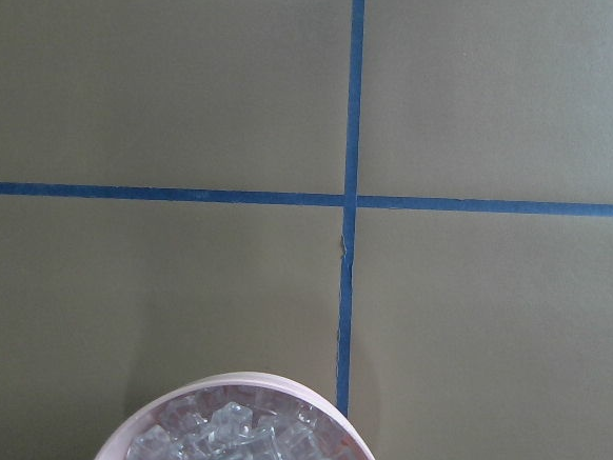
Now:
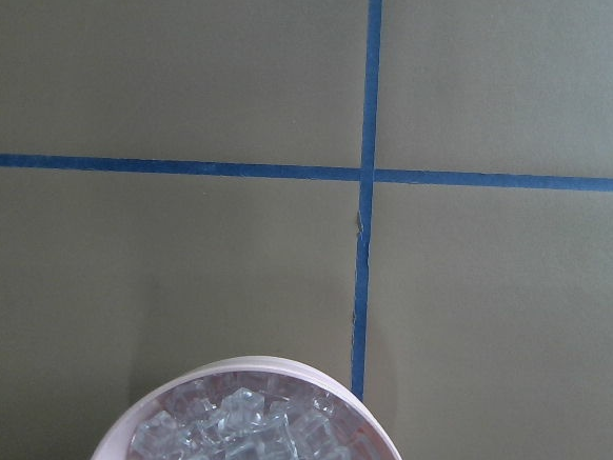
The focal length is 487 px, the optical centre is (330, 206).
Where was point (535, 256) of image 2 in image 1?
[508, 276]
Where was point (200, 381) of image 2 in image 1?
[192, 396]
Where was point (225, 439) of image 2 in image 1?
[216, 452]
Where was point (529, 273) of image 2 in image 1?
[503, 292]
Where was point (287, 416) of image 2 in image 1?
[273, 429]
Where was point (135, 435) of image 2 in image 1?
[130, 448]
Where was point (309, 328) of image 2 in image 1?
[296, 346]
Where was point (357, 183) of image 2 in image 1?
[341, 209]
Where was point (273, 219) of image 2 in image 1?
[262, 242]
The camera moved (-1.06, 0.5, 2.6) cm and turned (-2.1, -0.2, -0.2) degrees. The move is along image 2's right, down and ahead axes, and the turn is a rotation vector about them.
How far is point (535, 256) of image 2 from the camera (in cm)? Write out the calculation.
In image 1: (508, 276)
Lens distortion: small
Without the rotation = (508, 276) rotated by (2.1, 0.2, 0.2) degrees = (509, 259)
Disparity in x = 509 - 535 = -26 px
Pixels from centre = 509 - 330 = 179 px
Depth = (focal length * move right - pixels from centre * move ahead) / disparity = (487 * (-1.06) - 179 * 2.6) / (-26) = (-516.22 - 465.4) / (-26) = -981.62 / (-26) = 37.8 cm
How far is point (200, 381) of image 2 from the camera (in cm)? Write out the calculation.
In image 1: (192, 396)
Lens distortion: small
Without the rotation = (192, 396) rotated by (2.1, 0.2, 0.2) degrees = (195, 375)
Disparity in y = 375 - 381 = -6 px, too small to triangulate
Depth by eye: about 33.7 cm
